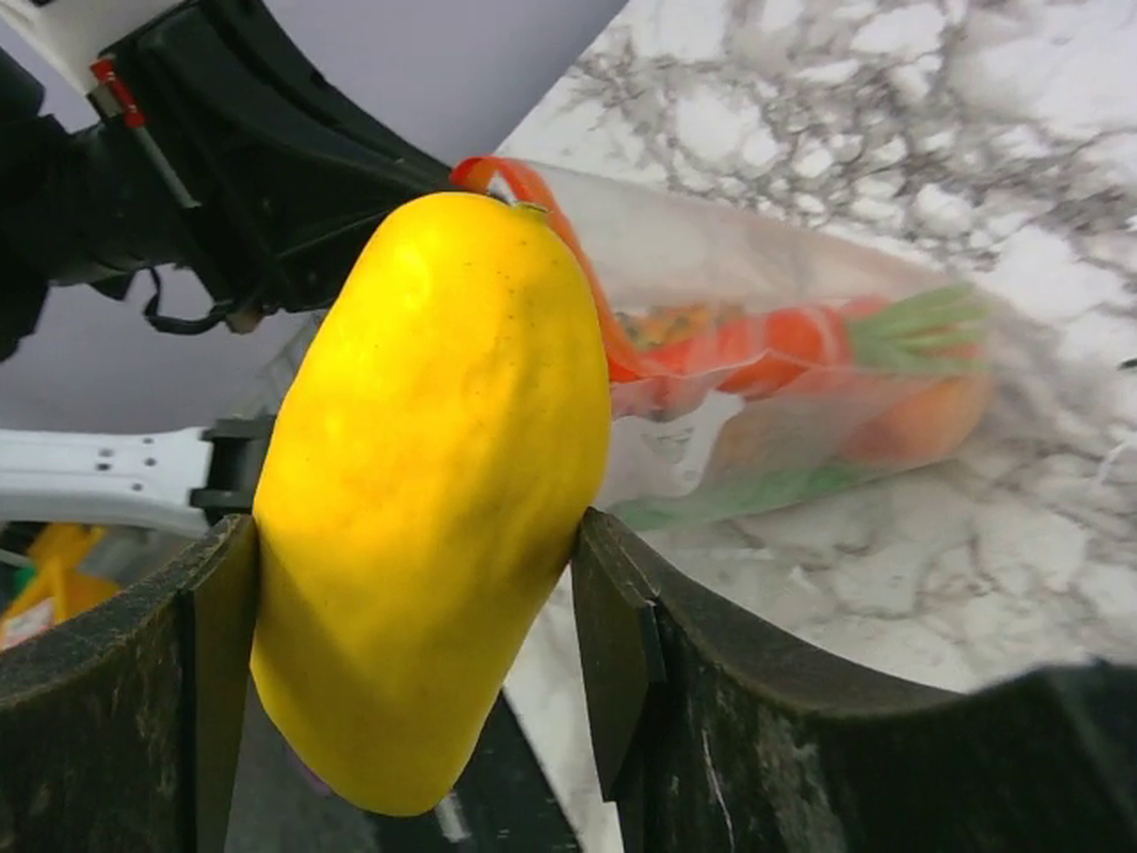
[INFO] the long yellow toy fruit_width (cm): 5.8
[INFO] the long yellow toy fruit longest visible dimension (cm): 10.5
[INFO] the long yellow toy fruit depth from viewpoint (cm): 12.6
